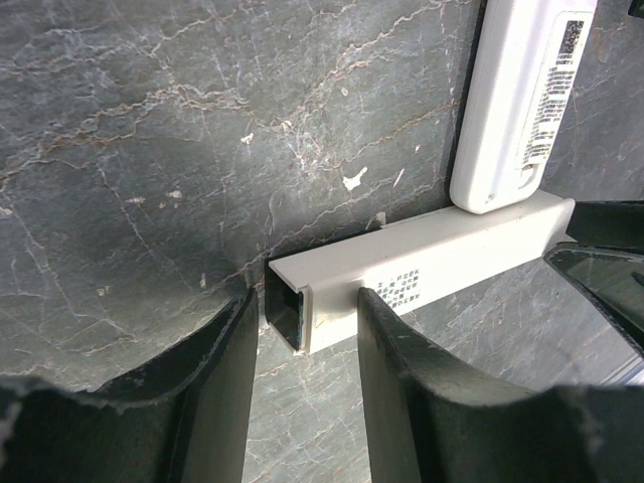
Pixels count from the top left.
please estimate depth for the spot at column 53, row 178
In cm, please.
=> Measured from the camera, the spot at column 53, row 178 is 10.2 centimetres away.
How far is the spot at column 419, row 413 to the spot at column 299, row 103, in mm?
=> Going straight from the spot at column 419, row 413 to the spot at column 299, row 103 covers 98 millimetres.
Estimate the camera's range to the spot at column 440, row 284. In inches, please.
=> Measured from the camera, the spot at column 440, row 284 is 6.9 inches away.
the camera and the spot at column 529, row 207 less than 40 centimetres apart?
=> Yes.
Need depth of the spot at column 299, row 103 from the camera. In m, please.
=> The spot at column 299, row 103 appears at a camera distance of 0.131 metres.
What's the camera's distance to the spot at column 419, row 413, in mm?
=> The distance between the lens and the spot at column 419, row 413 is 62 millimetres.
